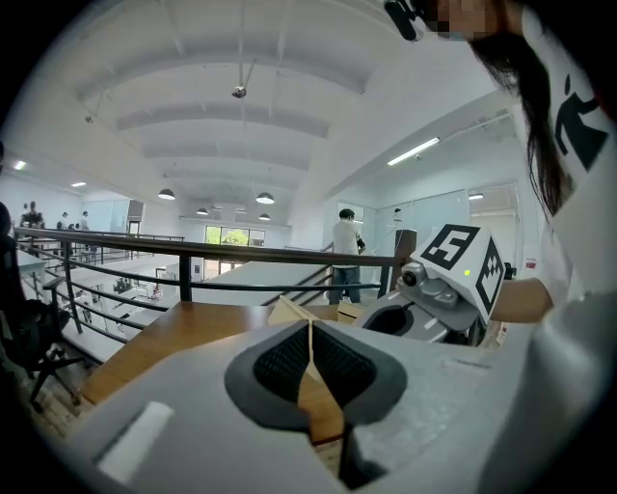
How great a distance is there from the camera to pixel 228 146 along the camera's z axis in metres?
3.012

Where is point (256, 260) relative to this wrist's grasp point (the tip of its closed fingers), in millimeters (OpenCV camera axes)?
(-290, 22, 640)

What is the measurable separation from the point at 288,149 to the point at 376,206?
2.798 metres

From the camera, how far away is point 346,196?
3566mm

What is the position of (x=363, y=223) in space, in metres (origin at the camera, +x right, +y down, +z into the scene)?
(1.458, -0.635, 3.761)

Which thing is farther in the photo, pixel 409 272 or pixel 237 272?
pixel 237 272

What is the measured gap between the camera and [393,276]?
46.90 inches

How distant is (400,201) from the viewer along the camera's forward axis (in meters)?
3.004

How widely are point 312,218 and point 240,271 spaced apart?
248.0 centimetres

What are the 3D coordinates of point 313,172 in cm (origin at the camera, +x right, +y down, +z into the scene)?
(10.3, -192.9, 351.0)

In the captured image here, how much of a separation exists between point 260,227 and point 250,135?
11.816 ft

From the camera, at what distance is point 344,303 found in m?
0.574

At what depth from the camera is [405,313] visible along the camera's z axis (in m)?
0.119

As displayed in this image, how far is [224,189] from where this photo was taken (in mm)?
5055

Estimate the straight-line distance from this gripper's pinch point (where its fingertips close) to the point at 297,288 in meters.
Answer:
0.791

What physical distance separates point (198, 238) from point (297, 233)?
175.37 inches

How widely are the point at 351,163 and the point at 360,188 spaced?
1988 millimetres

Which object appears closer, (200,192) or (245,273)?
(245,273)

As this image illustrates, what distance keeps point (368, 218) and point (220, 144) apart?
14.393 feet

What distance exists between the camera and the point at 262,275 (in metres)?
2.172

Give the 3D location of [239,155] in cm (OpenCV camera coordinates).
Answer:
(-194.9, -253.2, 342.8)

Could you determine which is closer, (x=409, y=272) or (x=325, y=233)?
(x=409, y=272)

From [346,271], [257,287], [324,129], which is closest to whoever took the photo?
[257,287]

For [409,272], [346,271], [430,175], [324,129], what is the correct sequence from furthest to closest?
[324,129] → [430,175] → [346,271] → [409,272]

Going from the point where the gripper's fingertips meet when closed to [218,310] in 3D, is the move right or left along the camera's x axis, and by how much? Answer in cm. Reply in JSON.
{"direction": "left", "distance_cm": 41.5}

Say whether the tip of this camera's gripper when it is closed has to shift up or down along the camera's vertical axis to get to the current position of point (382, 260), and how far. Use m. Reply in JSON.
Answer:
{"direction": "down", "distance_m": 0.056}

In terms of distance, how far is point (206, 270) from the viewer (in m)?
6.372
